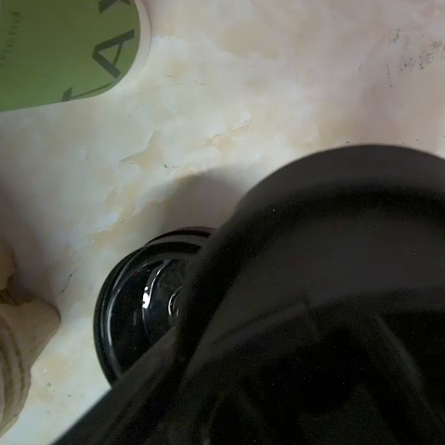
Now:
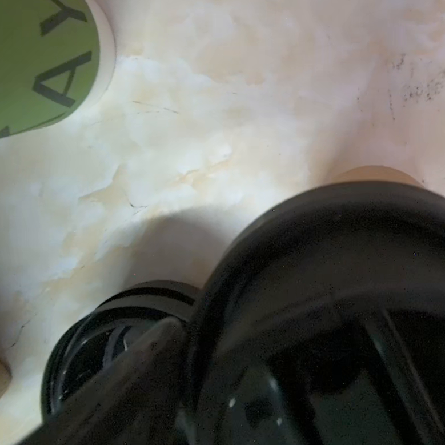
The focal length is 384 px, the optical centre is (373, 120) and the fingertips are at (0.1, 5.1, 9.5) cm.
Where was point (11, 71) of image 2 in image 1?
[77, 39]
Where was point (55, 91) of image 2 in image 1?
[108, 60]
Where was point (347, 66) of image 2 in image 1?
[349, 41]
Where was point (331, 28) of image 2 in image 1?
[335, 9]
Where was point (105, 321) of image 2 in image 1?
[147, 257]
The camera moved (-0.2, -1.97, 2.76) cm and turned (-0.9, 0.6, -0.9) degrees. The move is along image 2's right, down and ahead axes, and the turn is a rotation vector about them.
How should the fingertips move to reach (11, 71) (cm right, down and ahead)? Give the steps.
In image 1: (77, 39)
Lens distortion: small
With the camera's turn undone = (77, 39) rotated by (0.9, -0.6, 0.9) degrees = (71, 27)
Disparity in x = 71 - 11 = 60 px
Pixels from centre = 71 - 373 = -302 px
Depth = (focal length · move right - pixels from centre · move ahead) / disparity = (384 · (-0.2) - (-302) · 2.76) / 60 = (-76.8 - (-833.52)) / 60 = 756.72 / 60 = 12.6 cm
Right of the camera = (x - centre x) · depth / focal length = (11 - 373) · 12.6 / 384 = -11.9 cm
Down from the camera = (y - centre y) · depth / focal length = (71 - 120) · 12.6 / 384 = -1.6 cm
Offset = (right, down, depth) - fingertips = (-11.9, -1.6, 12.6) - (0.1, 5.1, 9.5) = (-12.0, -6.7, 3.1) cm
Between the fingers? no
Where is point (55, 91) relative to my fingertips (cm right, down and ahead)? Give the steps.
In image 1: (108, 60)
Lens distortion: small
With the camera's turn undone = (108, 60) rotated by (0.9, -0.6, 0.9) degrees = (102, 49)
Disparity in x = 102 - 55 = 47 px
Pixels from centre = 102 - 373 = -271 px
Depth = (focal length · move right - pixels from centre · move ahead) / disparity = (384 · (-0.2) - (-271) · 2.76) / 47 = (-76.8 - (-747.96)) / 47 = 671.16 / 47 = 14.3 cm
Right of the camera = (x - centre x) · depth / focal length = (55 - 373) · 14.3 / 384 = -11.8 cm
Down from the camera = (y - centre y) · depth / focal length = (91 - 120) · 14.3 / 384 = -1.1 cm
Offset = (right, down, depth) - fingertips = (-11.8, -1.1, 14.3) - (0.1, 5.1, 9.5) = (-11.9, -6.2, 4.8) cm
Between the fingers? no
